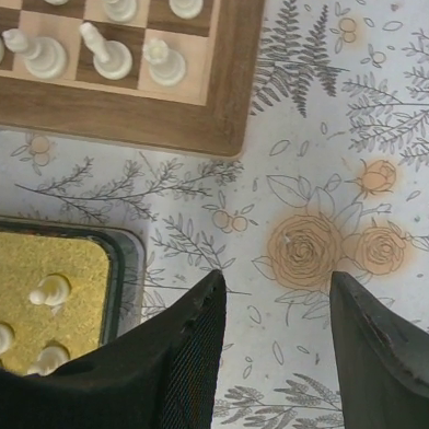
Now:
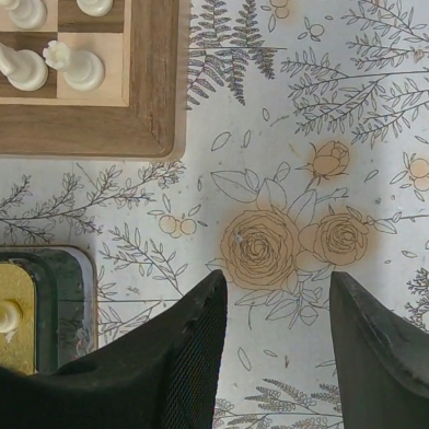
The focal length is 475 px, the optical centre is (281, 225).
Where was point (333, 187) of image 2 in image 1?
[378, 202]
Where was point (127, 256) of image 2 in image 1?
[178, 245]
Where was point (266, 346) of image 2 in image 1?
[300, 342]
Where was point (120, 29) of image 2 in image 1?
[206, 33]
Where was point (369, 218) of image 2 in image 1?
[407, 234]
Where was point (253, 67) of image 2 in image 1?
[317, 83]
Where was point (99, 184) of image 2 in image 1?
[159, 174]
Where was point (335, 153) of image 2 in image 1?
[383, 171]
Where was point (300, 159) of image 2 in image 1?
[351, 173]
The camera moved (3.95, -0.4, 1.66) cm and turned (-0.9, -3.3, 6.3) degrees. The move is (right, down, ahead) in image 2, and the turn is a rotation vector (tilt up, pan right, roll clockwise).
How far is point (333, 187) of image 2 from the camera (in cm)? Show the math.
In image 1: (378, 202)
Lens distortion: small
Without the rotation = (378, 202) rotated by (0.9, 3.3, -6.3) degrees = (403, 182)
Parallax in x = 403 - 333 = 70 px
Pixels from centre = 403 - 281 = 122 px
Depth = (focal length * move right - pixels from centre * move ahead) / parallax = (475 * 3.95 - 122 * 1.66) / 70 = (1876.25 - 202.52) / 70 = 1673.73 / 70 = 23.9 cm
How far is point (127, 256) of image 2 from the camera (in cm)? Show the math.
In image 1: (178, 245)
Lens distortion: small
Without the rotation = (178, 245) rotated by (0.9, 3.3, -6.3) degrees = (209, 247)
Parallax in x = 209 - 127 = 82 px
Pixels from centre = 209 - 281 = -72 px
Depth = (focal length * move right - pixels from centre * move ahead) / parallax = (475 * 3.95 - (-72) * 1.66) / 82 = (1876.25 - (-119.52)) / 82 = 1995.77 / 82 = 24.3 cm
